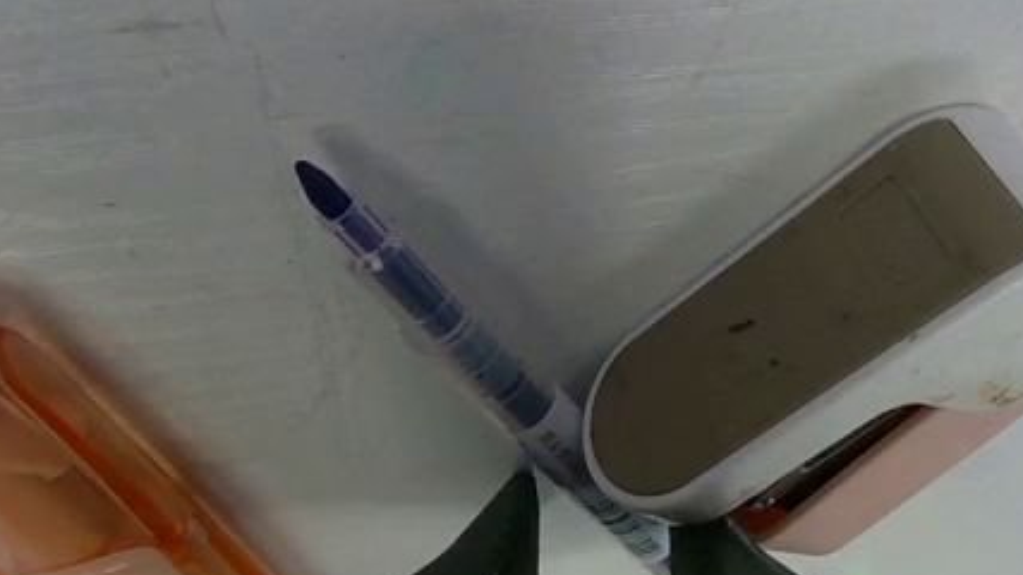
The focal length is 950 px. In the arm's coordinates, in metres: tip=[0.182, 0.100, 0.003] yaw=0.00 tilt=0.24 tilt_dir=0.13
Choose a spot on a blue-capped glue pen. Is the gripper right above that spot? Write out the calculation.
Blue-capped glue pen: at (542, 420)
Where the gripper would land: (604, 470)
Error right in the picture ≈ -0.010 m
Error up in the picture ≈ 0.027 m
Picture right, in the arm's axes = (cos(yaw), sin(yaw)) = (cos(0.00), sin(0.00)) = (1.000, 0.000)
Picture up, in the arm's axes = (-sin(yaw), cos(yaw)) = (0.000, 1.000)
Move = error right × picture right + error up × picture up = -0.010 × (1.000, 0.000) + 0.027 × (0.000, 1.000) = (-0.010, 0.027) m
New position = tip + move = (0.182, 0.100) + (-0.010, 0.027) = (0.172, 0.127) m
Length of the move = √((-0.010)² + 0.027²) = 0.029 m
Lined up (within 0.02 m)? 0.029 ≥ 0.02, so no
